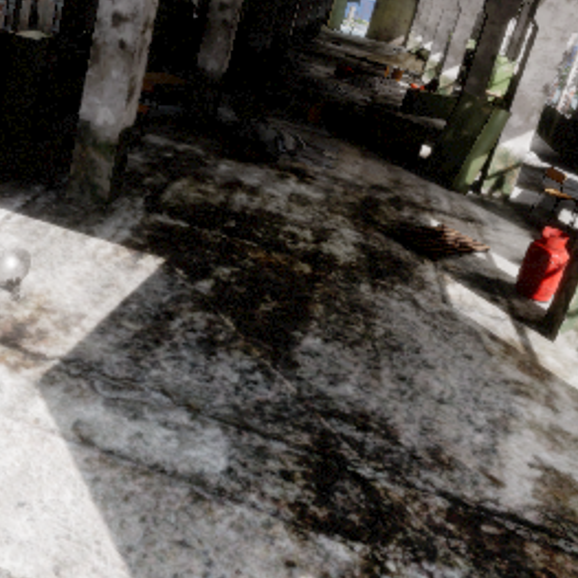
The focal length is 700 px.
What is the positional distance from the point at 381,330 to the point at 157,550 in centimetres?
391

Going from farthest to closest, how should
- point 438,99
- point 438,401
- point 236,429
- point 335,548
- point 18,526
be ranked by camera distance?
point 438,99 > point 438,401 > point 236,429 > point 335,548 > point 18,526

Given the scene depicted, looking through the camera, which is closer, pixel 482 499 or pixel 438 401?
pixel 482 499

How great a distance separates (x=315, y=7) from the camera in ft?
115

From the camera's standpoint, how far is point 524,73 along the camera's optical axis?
13.0 meters

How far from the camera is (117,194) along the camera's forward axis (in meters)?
8.91

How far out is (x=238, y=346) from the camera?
6.58m

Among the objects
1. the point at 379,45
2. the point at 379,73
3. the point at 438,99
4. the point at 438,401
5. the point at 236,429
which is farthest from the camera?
the point at 379,45

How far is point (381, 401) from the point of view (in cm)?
646

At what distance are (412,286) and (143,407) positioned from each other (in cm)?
449

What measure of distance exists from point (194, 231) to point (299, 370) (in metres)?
2.86

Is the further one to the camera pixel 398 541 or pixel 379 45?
pixel 379 45

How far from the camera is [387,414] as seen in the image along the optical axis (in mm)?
6312

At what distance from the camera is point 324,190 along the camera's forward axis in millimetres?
11730

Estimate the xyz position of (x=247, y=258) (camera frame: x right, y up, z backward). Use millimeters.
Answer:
(-527, 415, -8390)

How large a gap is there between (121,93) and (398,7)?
42.8 m

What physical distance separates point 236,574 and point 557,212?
11862mm

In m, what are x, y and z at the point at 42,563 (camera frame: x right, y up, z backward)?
(-1.36, -1.46, -4.00)

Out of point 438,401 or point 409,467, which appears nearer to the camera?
point 409,467

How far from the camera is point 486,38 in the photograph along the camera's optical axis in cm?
1835

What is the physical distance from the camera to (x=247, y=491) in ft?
16.4

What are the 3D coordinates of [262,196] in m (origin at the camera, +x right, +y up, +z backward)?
(-0.43, 1.45, -10.59)

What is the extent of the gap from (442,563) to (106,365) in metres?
2.75
